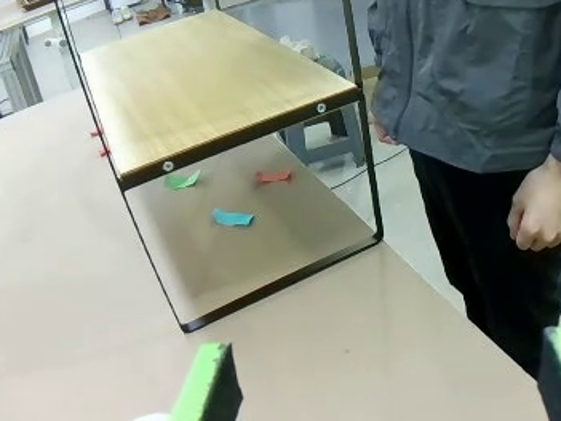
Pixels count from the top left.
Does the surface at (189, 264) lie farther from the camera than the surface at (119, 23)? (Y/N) N.
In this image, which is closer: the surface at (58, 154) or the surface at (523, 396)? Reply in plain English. Looks like the surface at (523, 396).
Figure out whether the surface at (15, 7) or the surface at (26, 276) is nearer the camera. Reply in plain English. The surface at (26, 276), by the look of it.
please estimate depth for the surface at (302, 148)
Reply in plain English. About 91.2 inches from the camera.
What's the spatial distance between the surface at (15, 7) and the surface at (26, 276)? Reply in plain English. Estimated: 88.9 inches.
